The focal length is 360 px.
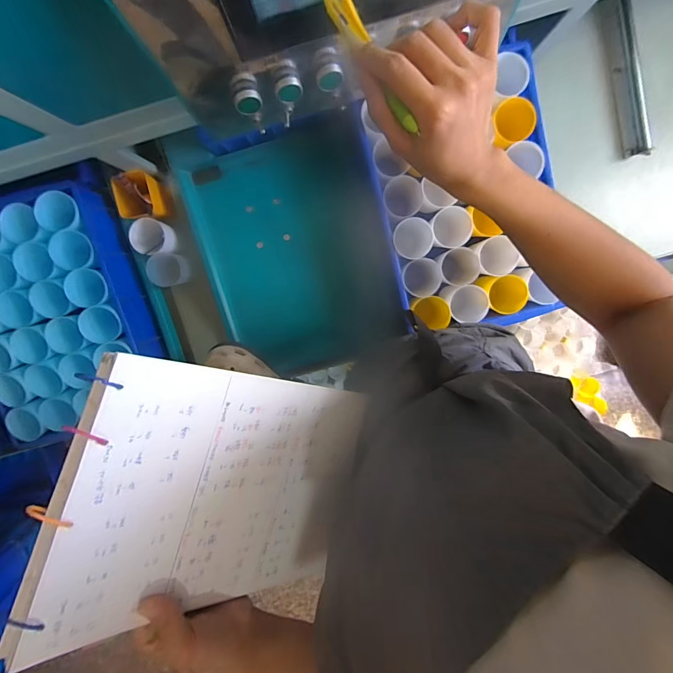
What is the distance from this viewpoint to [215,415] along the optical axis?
302mm

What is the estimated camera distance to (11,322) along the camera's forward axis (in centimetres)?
61.0

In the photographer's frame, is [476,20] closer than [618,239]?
Yes

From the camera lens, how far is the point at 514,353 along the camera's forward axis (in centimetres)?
47.4

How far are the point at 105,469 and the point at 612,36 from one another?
100.0 cm

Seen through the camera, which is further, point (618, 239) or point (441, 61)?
point (618, 239)

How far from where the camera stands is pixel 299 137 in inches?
24.00

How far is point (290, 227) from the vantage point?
663mm

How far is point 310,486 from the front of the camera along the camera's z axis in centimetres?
39.5

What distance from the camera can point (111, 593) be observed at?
0.900 feet

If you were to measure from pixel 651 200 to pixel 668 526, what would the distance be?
81.9 centimetres

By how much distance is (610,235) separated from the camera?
298mm

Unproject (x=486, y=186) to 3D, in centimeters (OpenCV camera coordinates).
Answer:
(12.6, -12.7, 29.3)

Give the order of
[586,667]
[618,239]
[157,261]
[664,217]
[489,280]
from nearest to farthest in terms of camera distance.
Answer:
[586,667], [618,239], [489,280], [157,261], [664,217]

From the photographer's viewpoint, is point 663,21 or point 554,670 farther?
point 663,21

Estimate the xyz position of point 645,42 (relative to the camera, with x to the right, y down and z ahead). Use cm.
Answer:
(56.9, -54.2, 62.9)

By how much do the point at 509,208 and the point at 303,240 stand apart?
1.413 feet

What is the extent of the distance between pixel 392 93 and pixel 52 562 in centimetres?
39.5

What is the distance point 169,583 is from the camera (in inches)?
11.95

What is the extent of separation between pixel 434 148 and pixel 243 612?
446 mm

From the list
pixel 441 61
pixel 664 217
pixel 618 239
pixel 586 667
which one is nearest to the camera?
pixel 586 667

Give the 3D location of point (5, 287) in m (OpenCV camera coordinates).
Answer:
(-0.548, -0.083, 0.595)

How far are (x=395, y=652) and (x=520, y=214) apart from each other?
1.055 ft
